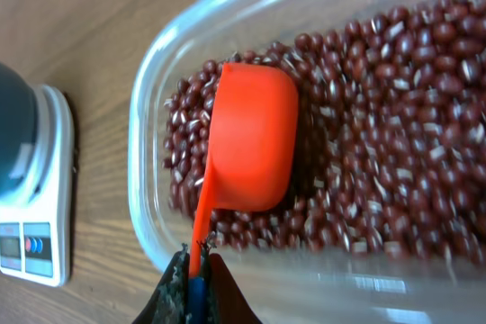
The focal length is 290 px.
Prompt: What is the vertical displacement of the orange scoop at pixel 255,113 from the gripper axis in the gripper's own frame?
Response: Shift 44 millimetres up to line up.

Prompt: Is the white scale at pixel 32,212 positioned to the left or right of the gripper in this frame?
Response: Left, judging by the image.

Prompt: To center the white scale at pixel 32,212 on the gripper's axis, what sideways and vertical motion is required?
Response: Move 185 millimetres left and 108 millimetres down.

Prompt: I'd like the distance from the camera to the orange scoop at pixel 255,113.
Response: Estimated at 101 millimetres.

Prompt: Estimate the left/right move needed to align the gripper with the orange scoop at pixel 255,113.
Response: 17 millimetres right, roughly.

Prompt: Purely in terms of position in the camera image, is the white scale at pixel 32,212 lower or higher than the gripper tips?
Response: The white scale at pixel 32,212 is higher in the camera image.

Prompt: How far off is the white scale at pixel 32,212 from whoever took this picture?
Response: About 310 millimetres.

